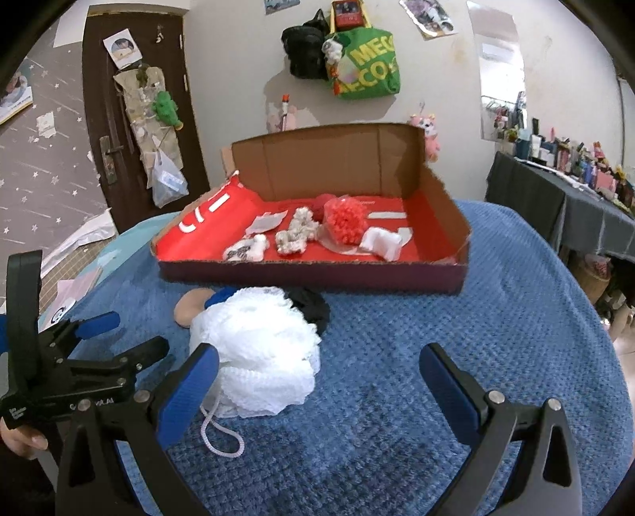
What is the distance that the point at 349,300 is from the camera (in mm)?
224

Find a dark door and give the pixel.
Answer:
(99, 79)

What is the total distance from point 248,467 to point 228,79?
1.675 meters

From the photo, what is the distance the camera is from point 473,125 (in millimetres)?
885

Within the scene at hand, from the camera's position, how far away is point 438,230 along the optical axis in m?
0.261

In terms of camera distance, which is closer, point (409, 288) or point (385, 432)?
point (385, 432)

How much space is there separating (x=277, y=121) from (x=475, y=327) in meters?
1.333

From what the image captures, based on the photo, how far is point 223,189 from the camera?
0.403m

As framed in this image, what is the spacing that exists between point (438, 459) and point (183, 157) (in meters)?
1.713

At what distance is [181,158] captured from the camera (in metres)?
1.220

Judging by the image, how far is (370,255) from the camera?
274 millimetres

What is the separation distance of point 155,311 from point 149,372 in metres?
0.089

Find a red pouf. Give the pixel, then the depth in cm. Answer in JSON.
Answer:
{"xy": [345, 222], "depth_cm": 26.9}

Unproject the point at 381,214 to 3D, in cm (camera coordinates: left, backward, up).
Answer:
(-10.0, -36.7, 9.7)

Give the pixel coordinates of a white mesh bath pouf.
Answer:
[258, 349]

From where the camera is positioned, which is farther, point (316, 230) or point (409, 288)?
point (316, 230)

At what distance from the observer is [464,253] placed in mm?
175

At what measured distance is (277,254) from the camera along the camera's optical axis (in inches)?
11.68

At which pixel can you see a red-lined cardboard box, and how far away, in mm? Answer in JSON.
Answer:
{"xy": [310, 274], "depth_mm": 219}

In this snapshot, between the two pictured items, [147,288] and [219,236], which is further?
[219,236]

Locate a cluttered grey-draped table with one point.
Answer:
(576, 195)

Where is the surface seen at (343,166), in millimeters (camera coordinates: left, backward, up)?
(-46, -398, 192)
